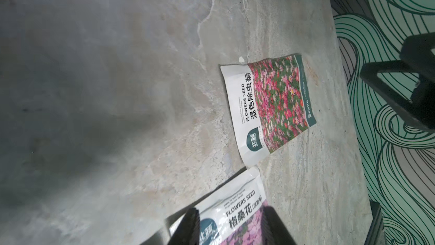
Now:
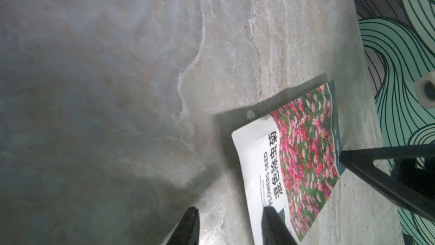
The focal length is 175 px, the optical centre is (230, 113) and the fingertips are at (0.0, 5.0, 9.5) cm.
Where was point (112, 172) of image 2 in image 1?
[163, 66]
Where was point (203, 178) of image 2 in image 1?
[210, 88]
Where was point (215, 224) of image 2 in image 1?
[216, 118]
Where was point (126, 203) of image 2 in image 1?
[169, 85]
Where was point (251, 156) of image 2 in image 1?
[232, 82]
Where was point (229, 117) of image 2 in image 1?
[227, 56]
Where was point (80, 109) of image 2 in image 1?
[149, 29]
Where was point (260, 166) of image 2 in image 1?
[239, 92]
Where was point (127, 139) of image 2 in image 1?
[170, 51]
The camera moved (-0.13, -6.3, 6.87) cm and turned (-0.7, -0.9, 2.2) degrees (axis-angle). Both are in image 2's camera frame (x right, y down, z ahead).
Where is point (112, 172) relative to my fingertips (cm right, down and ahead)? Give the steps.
Match in image 1: (163, 66)
Lens distortion: small, but non-square pixels can throw off triangulation
Depth by eye ≈ 8.2 cm
Right of the camera ≈ -5.5 cm
Down from the camera ≈ 2.6 cm
From the fingertips = (right, down, depth) − fingertips = (-5.5, 2.6, 8.2) − (0.0, 5.0, 9.5) = (-5.5, -2.4, -1.3) cm
Between the fingers? no
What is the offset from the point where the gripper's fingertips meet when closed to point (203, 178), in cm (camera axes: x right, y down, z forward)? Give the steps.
Match in image 1: (210, 88)
Lens distortion: small
Corrected for the turn = (210, 88) rotated by (0.7, 0.9, -2.2) degrees = (212, 87)
Parallax in y = 87 − 178 = -91 px
Pixels from centre = 87 − 113 = -26 px
Depth = (focal length × move down − pixels from centre × move ahead) / parallax = (175 × (-6.3) − (-26) × 6.87) / (-91) = (-1102.5 − (-178.62)) / (-91) = -923.88 / (-91) = 10.2 cm
Right of the camera ≈ -1.5 cm
Down from the camera ≈ 3.5 cm
From the fingertips = (right, down, depth) − fingertips = (-1.5, 3.5, 10.2) − (0.0, 5.0, 9.5) = (-1.5, -1.5, 0.7) cm
Between the fingers? maybe
